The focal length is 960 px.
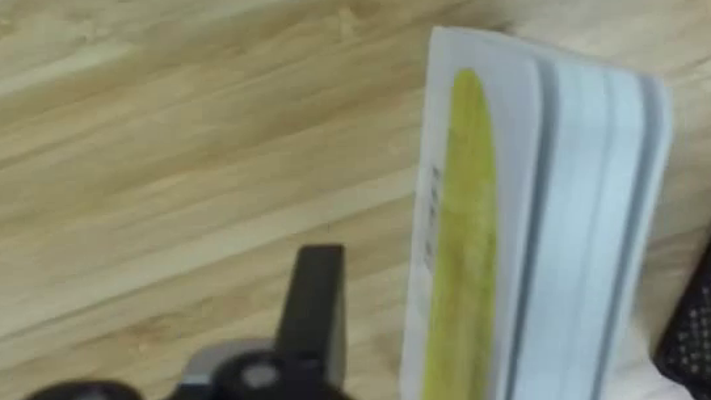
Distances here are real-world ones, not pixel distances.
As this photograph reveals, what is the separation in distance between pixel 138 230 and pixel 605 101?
0.133m

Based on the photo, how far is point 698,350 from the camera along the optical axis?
230mm

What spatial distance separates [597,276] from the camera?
0.132 metres

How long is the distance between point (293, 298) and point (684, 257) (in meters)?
0.129

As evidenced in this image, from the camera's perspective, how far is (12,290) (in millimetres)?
231

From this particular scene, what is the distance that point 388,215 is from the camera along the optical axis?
22.7cm

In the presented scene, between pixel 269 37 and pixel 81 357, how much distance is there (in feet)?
0.288

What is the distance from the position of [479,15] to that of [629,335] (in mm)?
86

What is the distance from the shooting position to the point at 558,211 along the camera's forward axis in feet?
0.422

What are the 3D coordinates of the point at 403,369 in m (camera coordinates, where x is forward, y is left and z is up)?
(0.232, -0.012, -0.040)

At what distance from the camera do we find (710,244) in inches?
8.89

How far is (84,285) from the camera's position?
23.1cm

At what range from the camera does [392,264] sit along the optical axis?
0.229 m

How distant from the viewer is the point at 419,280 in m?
0.229

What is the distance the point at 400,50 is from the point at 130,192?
0.070 meters

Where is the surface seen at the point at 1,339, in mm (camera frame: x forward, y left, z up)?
(233, 82, -32)

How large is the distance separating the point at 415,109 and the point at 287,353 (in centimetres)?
10.7

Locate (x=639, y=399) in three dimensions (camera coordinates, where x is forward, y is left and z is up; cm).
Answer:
(23.6, -7.1, -5.0)
